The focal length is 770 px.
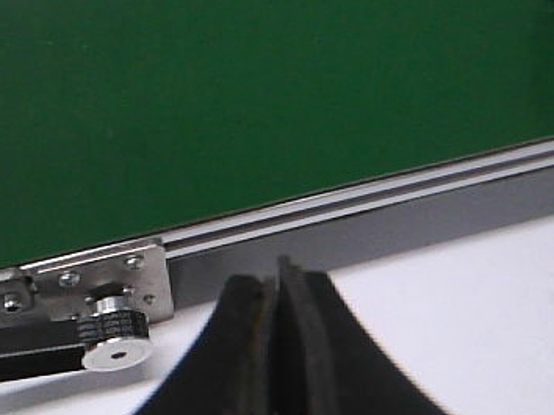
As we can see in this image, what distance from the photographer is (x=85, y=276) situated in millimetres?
297

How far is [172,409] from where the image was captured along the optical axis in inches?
3.10

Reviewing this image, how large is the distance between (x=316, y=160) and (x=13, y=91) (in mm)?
135

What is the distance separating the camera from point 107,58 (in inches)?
13.39

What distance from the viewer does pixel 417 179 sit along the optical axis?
31.5 centimetres

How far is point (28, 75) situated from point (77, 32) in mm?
32

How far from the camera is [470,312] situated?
358 millimetres

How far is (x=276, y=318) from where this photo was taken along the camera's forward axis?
112mm

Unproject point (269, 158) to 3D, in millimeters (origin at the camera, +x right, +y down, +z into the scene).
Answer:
(-3, -20, 314)

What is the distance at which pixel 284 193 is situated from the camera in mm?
305

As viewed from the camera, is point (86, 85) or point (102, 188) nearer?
point (102, 188)

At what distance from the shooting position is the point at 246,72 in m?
0.34

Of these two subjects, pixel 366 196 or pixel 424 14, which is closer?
pixel 366 196

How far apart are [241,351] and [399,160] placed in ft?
0.76

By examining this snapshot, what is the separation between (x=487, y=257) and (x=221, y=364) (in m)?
0.30

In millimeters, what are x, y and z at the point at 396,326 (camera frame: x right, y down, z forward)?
(54, 54, 354)

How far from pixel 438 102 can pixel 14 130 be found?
0.591 feet

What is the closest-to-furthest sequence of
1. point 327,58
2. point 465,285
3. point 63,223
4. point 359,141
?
point 63,223, point 359,141, point 327,58, point 465,285

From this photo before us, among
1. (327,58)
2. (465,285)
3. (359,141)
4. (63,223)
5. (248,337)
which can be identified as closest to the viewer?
(248,337)

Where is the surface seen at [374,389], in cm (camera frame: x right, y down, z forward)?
(1.0, 1.9, 8.3)

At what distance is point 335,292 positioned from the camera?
0.367ft

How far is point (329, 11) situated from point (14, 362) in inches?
8.05

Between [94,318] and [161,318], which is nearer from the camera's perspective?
[94,318]
